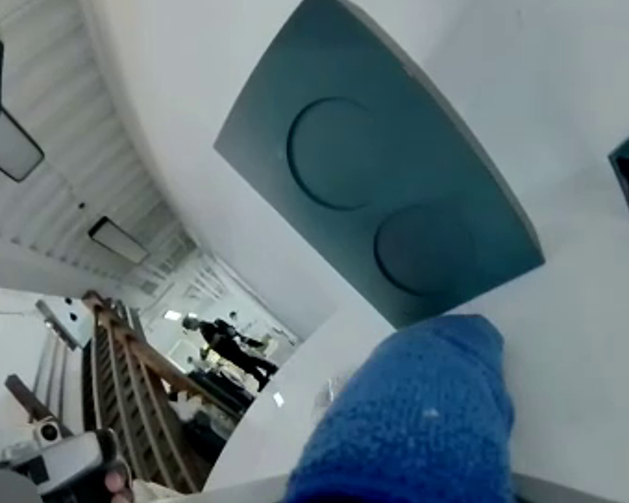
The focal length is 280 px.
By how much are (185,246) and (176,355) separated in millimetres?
1677

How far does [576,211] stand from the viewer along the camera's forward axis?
167 millimetres

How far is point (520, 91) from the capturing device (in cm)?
21.8

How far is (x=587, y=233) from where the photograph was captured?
138mm

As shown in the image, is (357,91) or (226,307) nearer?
(357,91)

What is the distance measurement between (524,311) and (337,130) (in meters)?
0.172

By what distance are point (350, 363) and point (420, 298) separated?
4.87 inches

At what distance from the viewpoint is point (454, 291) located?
20.2cm

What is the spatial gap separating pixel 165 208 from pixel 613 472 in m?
3.917

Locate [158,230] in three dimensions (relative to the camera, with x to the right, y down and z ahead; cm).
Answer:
(-193.8, -32.6, 358.0)

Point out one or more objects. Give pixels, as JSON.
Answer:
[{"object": "cloth", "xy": [419, 450]}]

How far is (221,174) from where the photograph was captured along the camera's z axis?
108.6 centimetres

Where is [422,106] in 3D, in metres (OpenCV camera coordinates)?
(0.058, -0.090, 0.157)

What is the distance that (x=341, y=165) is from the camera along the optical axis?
0.671 feet

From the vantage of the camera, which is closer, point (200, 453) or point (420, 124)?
point (420, 124)

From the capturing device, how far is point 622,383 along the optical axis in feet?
0.179

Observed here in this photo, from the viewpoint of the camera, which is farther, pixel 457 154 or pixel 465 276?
pixel 465 276

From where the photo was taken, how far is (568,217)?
0.170 m
